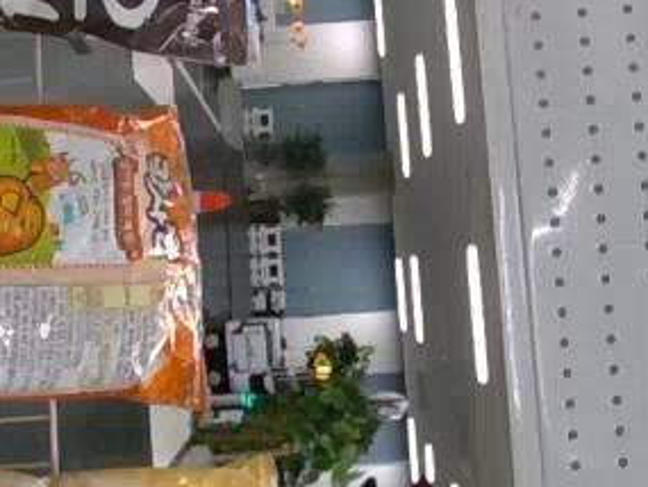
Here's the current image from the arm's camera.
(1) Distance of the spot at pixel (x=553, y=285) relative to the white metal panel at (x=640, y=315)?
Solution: 4.9 centimeters.
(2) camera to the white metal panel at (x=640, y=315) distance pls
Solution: 49.8 centimeters.
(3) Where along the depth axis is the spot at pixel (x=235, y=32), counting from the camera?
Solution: 49.7 centimeters.
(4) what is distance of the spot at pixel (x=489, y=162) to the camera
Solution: 49.4 centimeters.
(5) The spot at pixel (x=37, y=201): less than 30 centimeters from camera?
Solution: No.
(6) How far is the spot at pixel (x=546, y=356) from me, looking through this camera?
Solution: 49.3 centimeters.
